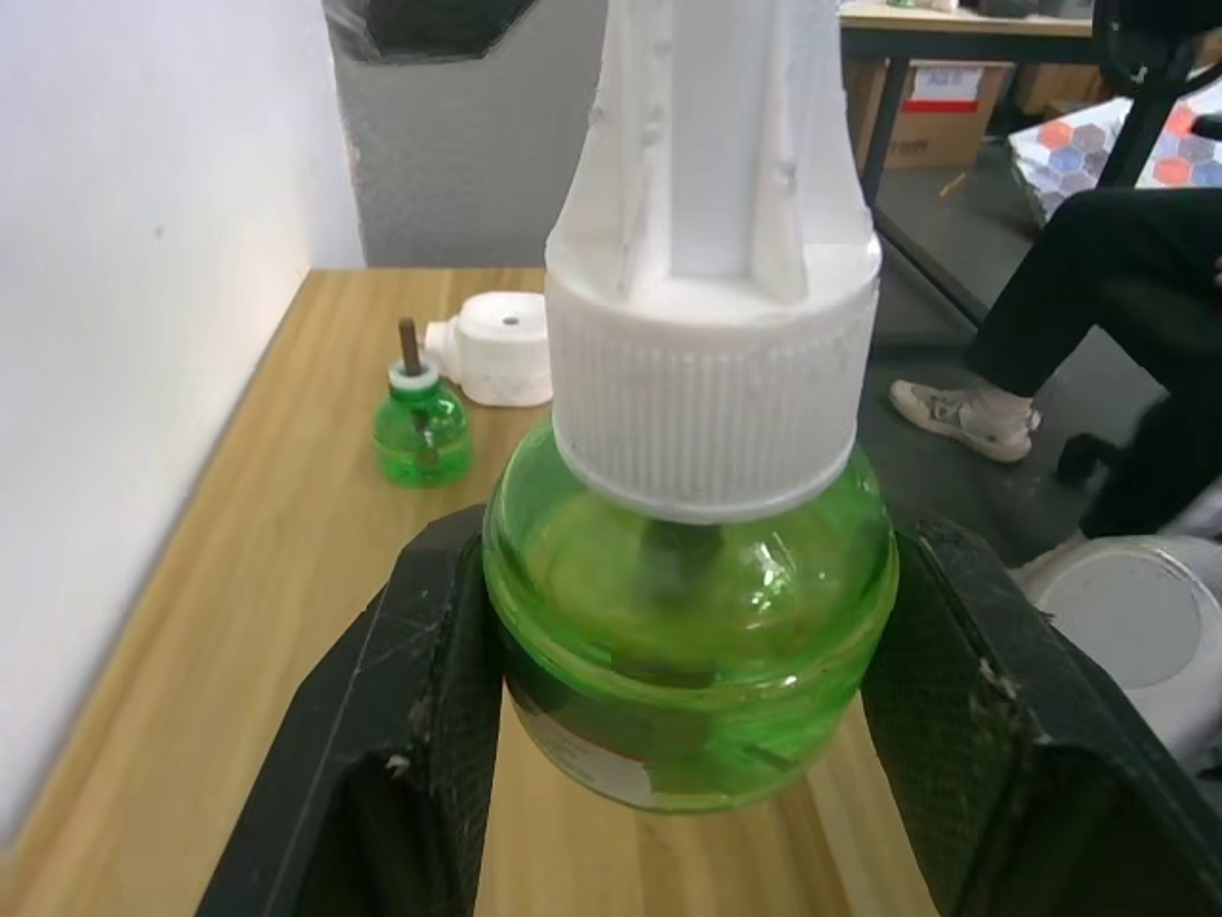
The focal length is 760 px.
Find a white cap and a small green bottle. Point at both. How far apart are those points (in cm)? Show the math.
White cap: at (715, 258), depth ≈ 5.7 cm
Small green bottle: at (422, 440), depth ≈ 33.6 cm
Gap in the image plane ≈ 9.2 cm
Depth gap = 33.6 − 5.7 = 27.9 cm
Straight-line distance = √(gap in the image plane² + depth gap²) = √(9.2² + 27.9²) = 29.4 cm
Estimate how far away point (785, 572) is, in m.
0.065
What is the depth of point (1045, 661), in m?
0.061
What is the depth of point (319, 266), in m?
0.559
